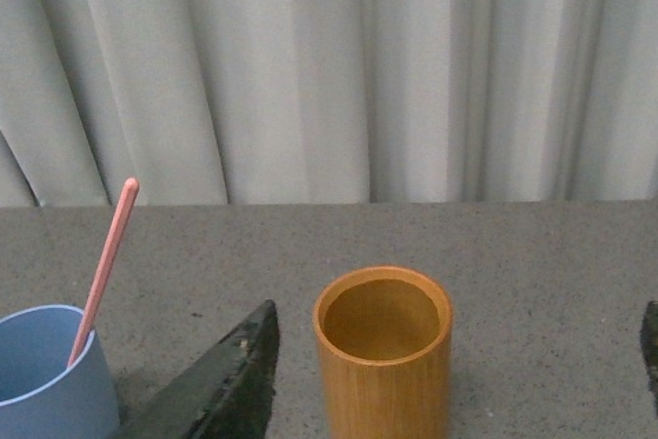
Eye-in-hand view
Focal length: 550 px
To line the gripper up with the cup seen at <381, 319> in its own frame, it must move 18 centimetres down.
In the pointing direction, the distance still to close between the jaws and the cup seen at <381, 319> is 19 centimetres.
